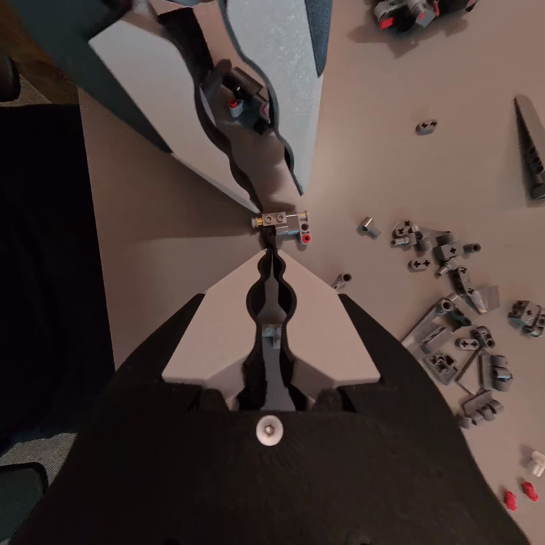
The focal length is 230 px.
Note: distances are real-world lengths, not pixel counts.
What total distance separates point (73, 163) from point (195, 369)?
341 mm

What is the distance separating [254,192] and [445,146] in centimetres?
15.9

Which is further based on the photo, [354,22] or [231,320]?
[354,22]

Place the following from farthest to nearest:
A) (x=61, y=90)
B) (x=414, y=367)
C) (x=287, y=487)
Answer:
1. (x=61, y=90)
2. (x=414, y=367)
3. (x=287, y=487)

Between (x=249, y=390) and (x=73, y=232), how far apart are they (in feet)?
0.903

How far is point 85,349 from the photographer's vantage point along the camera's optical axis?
275 mm

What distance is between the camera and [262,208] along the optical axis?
0.154 meters

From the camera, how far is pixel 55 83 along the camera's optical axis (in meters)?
0.478

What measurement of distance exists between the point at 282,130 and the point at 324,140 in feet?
0.262

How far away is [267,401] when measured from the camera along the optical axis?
157 mm

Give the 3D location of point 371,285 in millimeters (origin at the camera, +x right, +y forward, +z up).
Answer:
(72, 168, -9)

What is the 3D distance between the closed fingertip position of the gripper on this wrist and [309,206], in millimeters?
45

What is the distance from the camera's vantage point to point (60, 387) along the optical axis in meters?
0.273

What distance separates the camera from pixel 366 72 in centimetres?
17.6

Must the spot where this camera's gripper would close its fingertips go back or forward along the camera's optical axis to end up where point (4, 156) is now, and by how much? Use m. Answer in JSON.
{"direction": "forward", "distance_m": 0.101}

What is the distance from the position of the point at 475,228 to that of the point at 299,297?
0.175 meters

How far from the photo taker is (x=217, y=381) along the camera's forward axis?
64mm

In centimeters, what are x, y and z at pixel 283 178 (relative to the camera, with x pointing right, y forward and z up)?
(0.8, 16.7, 6.9)

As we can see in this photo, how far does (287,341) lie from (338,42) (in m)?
0.228

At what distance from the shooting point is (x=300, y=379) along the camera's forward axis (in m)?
0.072

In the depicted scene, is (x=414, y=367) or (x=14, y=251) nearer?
(x=414, y=367)

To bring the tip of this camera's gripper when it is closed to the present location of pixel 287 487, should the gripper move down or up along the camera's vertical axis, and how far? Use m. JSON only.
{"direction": "down", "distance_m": 0.054}

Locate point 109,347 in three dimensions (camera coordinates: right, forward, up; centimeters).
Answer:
(-20.3, 28.6, -9.4)

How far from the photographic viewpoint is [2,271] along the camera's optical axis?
21.2 centimetres

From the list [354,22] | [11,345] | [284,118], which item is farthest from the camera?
[11,345]

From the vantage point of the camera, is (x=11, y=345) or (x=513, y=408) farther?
(x=11, y=345)

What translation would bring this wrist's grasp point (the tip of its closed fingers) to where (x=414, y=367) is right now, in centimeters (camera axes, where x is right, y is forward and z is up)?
(4.1, -8.5, -4.3)
